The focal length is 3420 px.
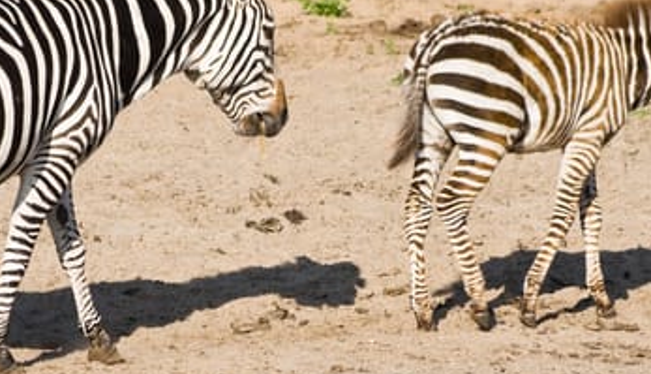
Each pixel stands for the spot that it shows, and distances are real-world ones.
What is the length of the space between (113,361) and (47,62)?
1.82m

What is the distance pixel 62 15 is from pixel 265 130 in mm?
2277

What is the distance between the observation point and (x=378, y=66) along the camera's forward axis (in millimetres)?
30132

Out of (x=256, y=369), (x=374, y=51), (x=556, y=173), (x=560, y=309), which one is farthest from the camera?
(x=374, y=51)

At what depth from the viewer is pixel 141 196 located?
23.8 metres

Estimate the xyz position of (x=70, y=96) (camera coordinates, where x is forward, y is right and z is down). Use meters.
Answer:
(17.00, -1.27, -0.45)

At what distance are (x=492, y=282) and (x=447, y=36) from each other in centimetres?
276

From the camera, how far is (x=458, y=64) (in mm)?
18834

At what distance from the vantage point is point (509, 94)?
1893cm

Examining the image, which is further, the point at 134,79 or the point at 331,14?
the point at 331,14

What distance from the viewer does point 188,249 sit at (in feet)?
72.3

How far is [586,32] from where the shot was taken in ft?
66.1

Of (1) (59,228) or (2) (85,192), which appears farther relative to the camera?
(2) (85,192)

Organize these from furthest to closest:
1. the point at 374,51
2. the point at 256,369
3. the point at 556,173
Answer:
the point at 374,51, the point at 556,173, the point at 256,369

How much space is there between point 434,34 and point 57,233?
2774mm

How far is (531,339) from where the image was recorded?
19.0 metres

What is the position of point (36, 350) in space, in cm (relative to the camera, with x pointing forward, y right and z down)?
(1827, -154, 87)

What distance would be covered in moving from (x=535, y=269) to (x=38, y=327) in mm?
2894

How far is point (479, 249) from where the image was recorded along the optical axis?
886 inches

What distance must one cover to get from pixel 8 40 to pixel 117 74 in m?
1.18

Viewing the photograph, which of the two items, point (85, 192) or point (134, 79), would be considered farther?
point (85, 192)

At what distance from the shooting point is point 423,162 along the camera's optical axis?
19.4m

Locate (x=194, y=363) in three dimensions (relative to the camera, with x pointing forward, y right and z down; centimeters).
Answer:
(1759, -68, 91)
